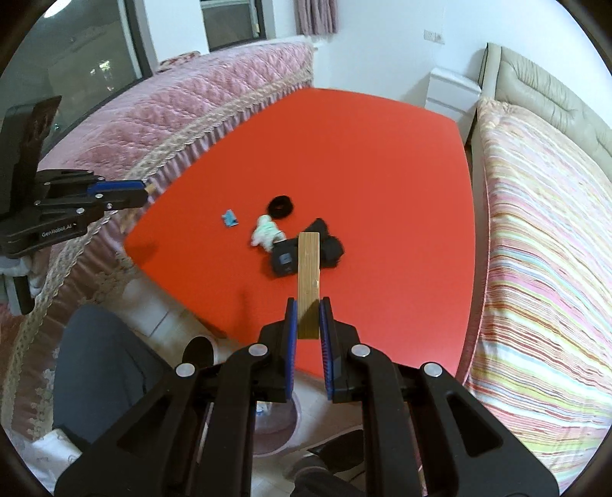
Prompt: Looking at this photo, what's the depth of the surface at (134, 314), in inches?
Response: 20.2

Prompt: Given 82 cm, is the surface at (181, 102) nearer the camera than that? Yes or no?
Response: yes

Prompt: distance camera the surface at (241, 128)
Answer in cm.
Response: 50.9

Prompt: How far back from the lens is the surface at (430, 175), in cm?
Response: 36.9

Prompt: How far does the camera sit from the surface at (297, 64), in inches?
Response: 23.2

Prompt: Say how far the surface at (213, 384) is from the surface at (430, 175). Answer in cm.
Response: 43.5

